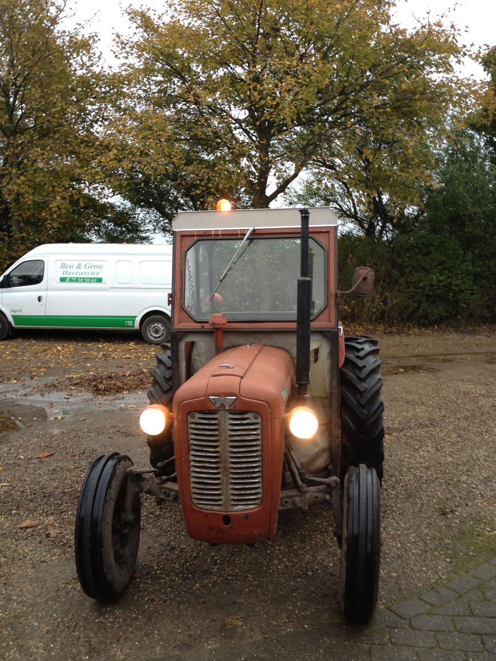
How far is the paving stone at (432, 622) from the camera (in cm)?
330.5
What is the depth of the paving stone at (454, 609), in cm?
343.9
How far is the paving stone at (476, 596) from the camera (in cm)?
357.2
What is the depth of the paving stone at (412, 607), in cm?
345.3
